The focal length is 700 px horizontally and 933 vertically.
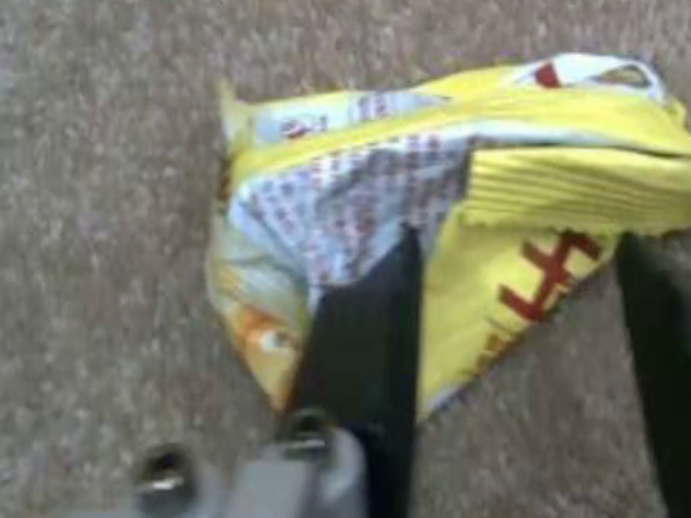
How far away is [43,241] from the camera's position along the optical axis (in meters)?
0.186

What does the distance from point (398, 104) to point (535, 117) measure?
27mm

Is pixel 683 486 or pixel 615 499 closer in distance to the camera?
pixel 683 486

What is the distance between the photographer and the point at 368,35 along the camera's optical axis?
17.8 cm

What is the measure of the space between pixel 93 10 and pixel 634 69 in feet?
0.490

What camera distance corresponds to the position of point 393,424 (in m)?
0.091

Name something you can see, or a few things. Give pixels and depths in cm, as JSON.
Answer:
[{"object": "wrapper", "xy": [449, 150], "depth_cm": 12.6}]

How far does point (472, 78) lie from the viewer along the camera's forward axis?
14.1 centimetres

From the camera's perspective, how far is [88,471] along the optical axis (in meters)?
0.160

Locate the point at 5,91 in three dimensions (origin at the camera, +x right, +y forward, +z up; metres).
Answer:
(-0.091, 0.209, 0.034)

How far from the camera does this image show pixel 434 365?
5.27 inches

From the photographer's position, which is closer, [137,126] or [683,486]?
[683,486]

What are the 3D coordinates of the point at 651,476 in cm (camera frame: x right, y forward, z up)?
(5.9, 12.6, -3.1)

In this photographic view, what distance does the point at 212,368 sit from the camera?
0.522 feet

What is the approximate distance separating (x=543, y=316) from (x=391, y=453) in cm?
6.6

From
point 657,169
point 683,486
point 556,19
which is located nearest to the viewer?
point 683,486

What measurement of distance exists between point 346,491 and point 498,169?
0.196 feet

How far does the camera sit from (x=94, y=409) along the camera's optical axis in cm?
16.5
